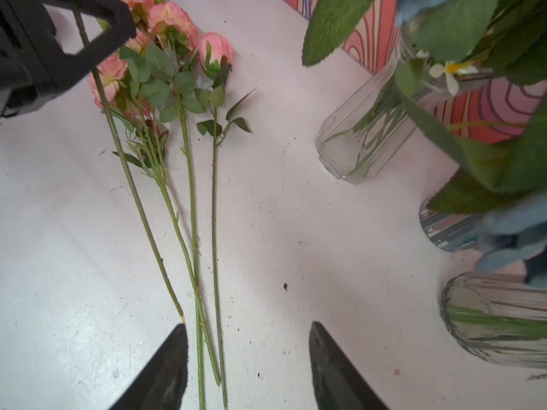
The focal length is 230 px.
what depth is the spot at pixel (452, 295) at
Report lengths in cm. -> About 33.5 cm.
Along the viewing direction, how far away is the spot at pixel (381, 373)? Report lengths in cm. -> About 29.9 cm.
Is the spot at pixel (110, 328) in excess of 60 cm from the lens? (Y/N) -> N.
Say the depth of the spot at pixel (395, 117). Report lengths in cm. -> About 28.5 cm.
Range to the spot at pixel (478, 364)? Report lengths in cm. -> About 33.5 cm.
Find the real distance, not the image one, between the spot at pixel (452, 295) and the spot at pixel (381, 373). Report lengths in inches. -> About 5.4 in.
